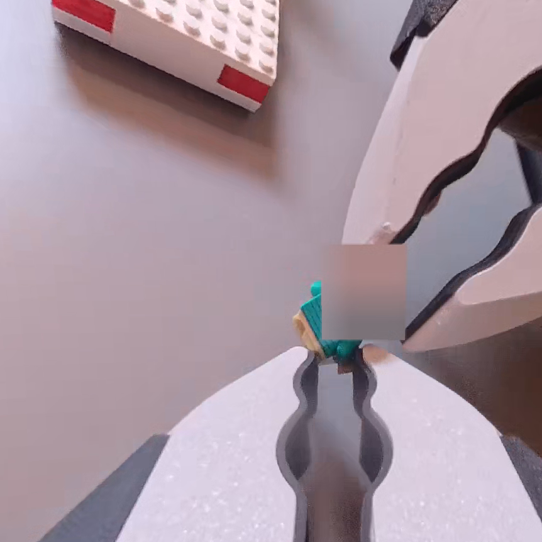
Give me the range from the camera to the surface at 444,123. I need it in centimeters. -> Roughly 11.6 centimeters.
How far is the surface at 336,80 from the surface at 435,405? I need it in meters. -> Looks like 0.178 meters.
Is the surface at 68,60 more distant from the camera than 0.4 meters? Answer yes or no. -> no
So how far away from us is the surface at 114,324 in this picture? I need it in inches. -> 5.7 inches from the camera.
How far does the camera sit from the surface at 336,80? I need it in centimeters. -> It's about 24.0 centimeters away.
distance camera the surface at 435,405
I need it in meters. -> Around 0.096 meters.
